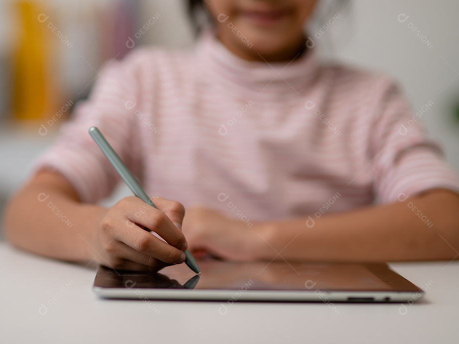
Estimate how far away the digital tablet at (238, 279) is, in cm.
40.9
